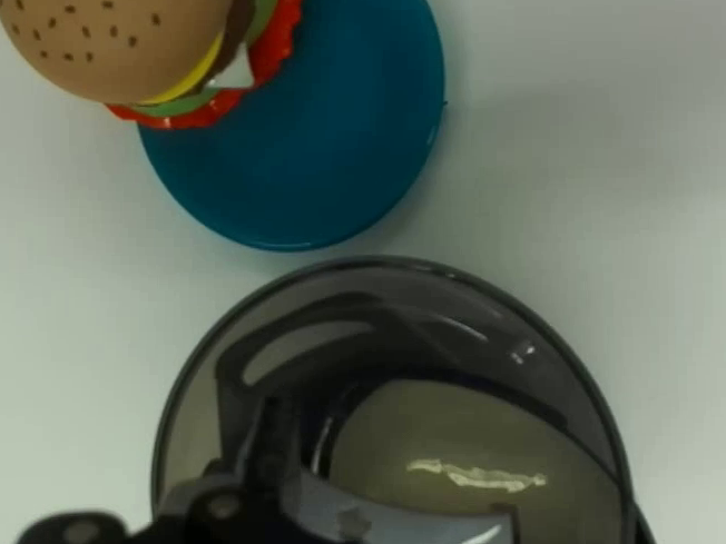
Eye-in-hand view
am i right that the surface at (600, 488) is further from camera than the surface at (255, 498)
Format: JSON
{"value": true}
Please compare the surface at (522, 352) and the surface at (16, 224) and say which is nearer to the camera. Format: JSON
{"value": "surface at (522, 352)"}
The surface at (677, 476) is it farther from camera than the surface at (121, 461)? Format: JSON
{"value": false}
What is the true 3D distance from the surface at (247, 493) to the surface at (677, 476) in millimetres? Format: JSON
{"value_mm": 175}
